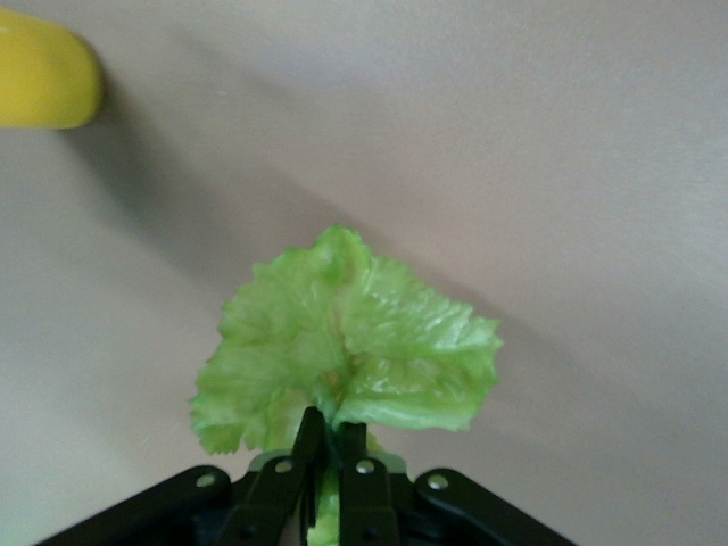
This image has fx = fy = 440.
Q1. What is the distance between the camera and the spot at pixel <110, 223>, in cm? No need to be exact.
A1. Roughly 23 cm from the viewpoint.

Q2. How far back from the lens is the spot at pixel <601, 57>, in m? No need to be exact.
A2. Close to 0.16 m.

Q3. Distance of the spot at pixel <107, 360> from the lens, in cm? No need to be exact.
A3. About 26 cm from the camera.

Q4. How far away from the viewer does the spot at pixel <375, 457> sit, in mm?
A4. 125 mm, roughly.

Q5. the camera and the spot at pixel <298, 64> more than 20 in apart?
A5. no

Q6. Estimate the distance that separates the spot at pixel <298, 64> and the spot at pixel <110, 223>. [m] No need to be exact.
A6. I get 0.13 m.

